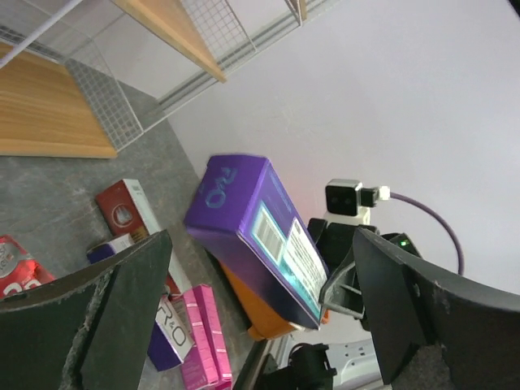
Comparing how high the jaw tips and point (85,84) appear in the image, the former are lower.
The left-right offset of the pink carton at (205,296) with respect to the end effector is 0.102 m left.
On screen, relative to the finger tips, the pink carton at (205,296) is lower.
